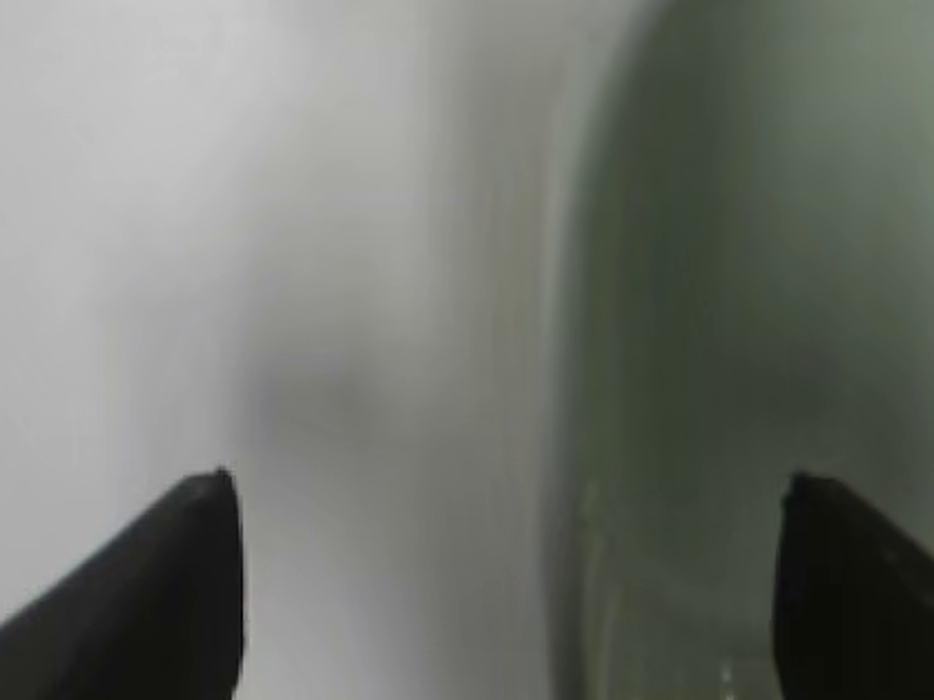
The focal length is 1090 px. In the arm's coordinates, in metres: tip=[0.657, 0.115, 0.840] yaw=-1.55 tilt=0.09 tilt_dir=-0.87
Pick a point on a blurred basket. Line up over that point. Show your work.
Blurred basket: pixel (886, 322)
Going straight down, the gripper lands at: (478, 340)
Error right in the picture ≈ 0.066 m
Error up in the picture ≈ 0.006 m
Picture right, in the arm's axes = (cos(yaw), sin(yaw)) = (cos(-1.55), sin(-1.55)) = (0.021, -1.000)
Picture up, in the arm's axes = (-sin(yaw), cos(yaw)) = (1.000, 0.021)
Move = error right · picture right + error up · picture up = 0.066 · (0.021, -1.000) + 0.006 · (1.000, 0.021) = (0.007, -0.066) m
Goal = tip + move = (0.657, 0.115) + (0.007, -0.066) = (0.664, 0.049) m
Length of the move = √(0.007² + (-0.066)²) = 0.066 m
Lined up to begin with (within 0.02 m)? 0.066 ≥ 0.02, so no
